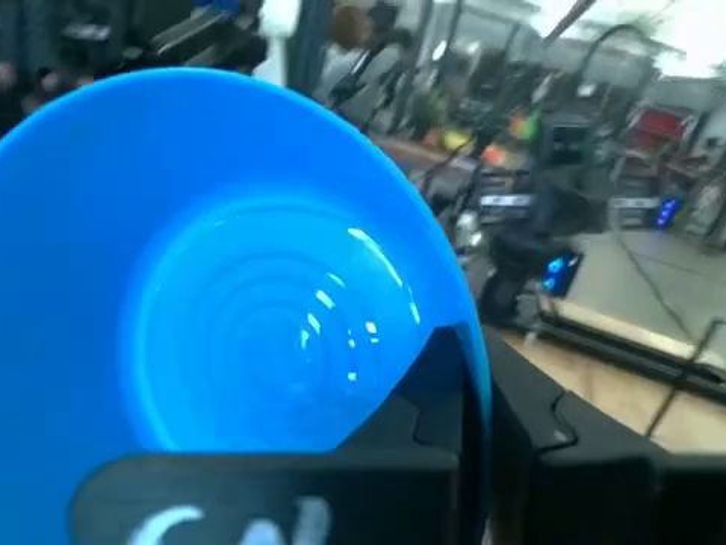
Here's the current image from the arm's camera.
[request] Please determine how far apart the point at (611, 362) and the point at (291, 217) are.
A. 87.1 centimeters
B. 128.9 centimeters
[reply] A. 87.1 centimeters
[request] I want to know how far the point at (611, 362) is from the camera.
A. 84.6 centimeters
B. 627.7 centimeters
C. 321.8 centimeters
D. 165.0 centimeters
[reply] A. 84.6 centimeters
[request] The point at (462, 368) nearer to the lens than the point at (286, 247)?
A. No
B. Yes
[reply] B. Yes
[request] Which is closer to the camera if you compare the point at (168, 392) and the point at (136, 159)?
A. the point at (136, 159)
B. the point at (168, 392)
[reply] A. the point at (136, 159)
[request] Distance of the point at (410, 267) from the lens?
A. 12.0 centimeters
B. 7.0 centimeters
[reply] A. 12.0 centimeters
[request] Can you tell how far the point at (291, 217) is from the camera?
A. 7.0 centimeters
B. 13.0 centimeters
[reply] B. 13.0 centimeters
[request] Based on this photo, what's the distance between the point at (410, 267) and the point at (168, 392)?
A. 26.6 centimeters
B. 7.6 centimeters
C. 49.9 centimeters
D. 14.2 centimeters
[reply] B. 7.6 centimeters
